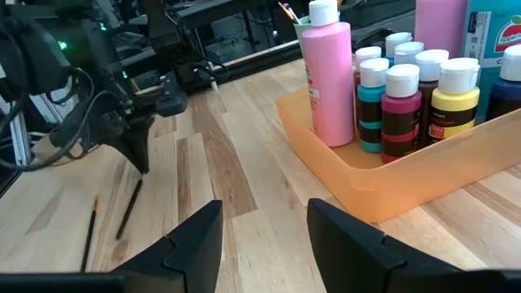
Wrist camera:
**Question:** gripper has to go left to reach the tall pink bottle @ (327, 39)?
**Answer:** no

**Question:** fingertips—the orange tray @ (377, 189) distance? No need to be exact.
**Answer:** 147 mm

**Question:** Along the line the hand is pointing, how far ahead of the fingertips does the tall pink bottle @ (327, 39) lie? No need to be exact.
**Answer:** 214 mm

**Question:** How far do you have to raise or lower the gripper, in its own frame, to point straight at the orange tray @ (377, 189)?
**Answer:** down: 44 mm

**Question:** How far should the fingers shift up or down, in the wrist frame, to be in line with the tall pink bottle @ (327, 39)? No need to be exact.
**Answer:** up: 68 mm

